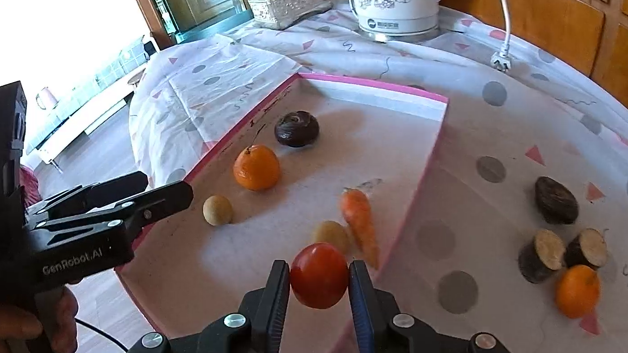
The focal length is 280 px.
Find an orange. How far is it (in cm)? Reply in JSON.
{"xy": [255, 169], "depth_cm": 22.4}
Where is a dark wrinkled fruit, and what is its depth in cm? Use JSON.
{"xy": [297, 129], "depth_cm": 25.4}
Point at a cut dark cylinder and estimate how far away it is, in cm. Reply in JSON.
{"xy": [542, 257], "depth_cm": 13.9}
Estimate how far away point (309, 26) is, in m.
0.515
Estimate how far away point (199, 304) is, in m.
0.188
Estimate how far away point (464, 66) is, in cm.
27.9
